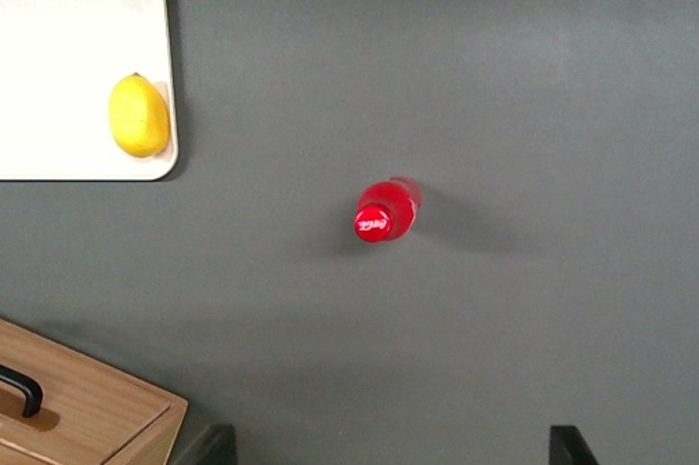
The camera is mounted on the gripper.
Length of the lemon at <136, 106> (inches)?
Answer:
3.2 in or so.
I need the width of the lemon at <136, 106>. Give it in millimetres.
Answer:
It's about 56 mm across.
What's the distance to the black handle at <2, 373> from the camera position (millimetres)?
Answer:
Approximately 493 mm.
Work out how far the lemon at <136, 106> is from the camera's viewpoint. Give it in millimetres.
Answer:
526 mm or so.
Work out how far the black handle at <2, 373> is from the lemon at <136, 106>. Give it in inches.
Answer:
Roughly 11.1 in in a straight line.
